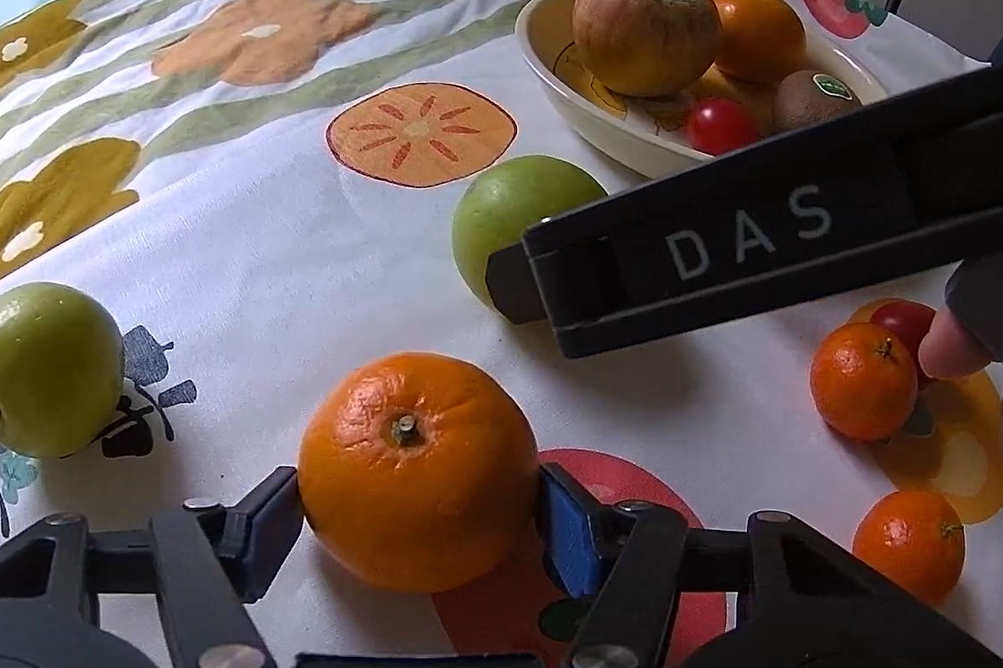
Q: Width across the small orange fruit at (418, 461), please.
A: approx. 5.3 centimetres
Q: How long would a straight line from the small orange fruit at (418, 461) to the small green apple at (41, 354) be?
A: approx. 11.5 centimetres
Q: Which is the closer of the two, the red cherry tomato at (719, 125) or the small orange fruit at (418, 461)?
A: the small orange fruit
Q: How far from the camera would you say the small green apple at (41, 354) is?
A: approx. 15.9 centimetres
